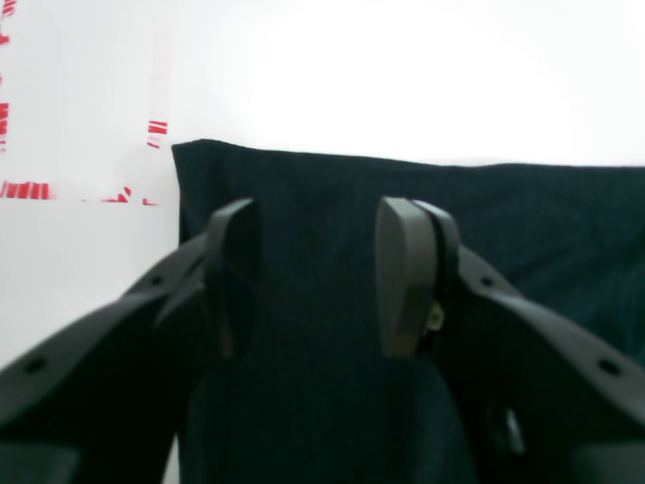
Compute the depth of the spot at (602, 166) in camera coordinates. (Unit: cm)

roughly 20.5cm

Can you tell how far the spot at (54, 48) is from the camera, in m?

roughly 0.189m

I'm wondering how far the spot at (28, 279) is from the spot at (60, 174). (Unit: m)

roughly 0.052m

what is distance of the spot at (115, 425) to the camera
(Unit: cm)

roughly 6.4cm

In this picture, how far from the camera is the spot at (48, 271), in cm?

roughly 17.4cm

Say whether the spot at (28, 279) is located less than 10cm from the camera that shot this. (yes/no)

no

